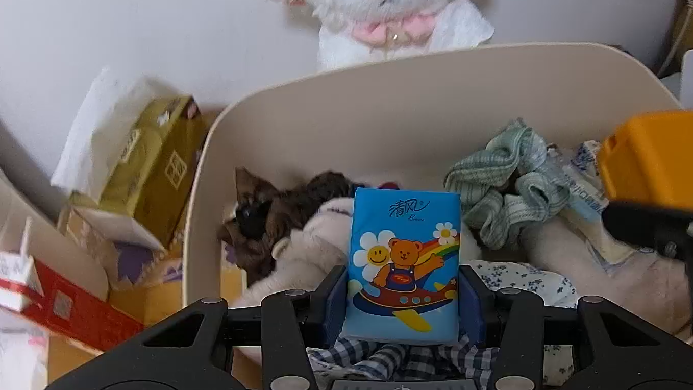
In the real world, how wide is the blue tissue pack at column 402, row 258 in centimetres? Just the number. -> 4.2
What's the span of the blue tissue pack at column 402, row 258 along its longest direction in centimetres? Just the number. -> 6.1
Give me the range from the camera to the blue tissue pack at column 402, row 258. Use centimetres. Just the number. -> 14.4
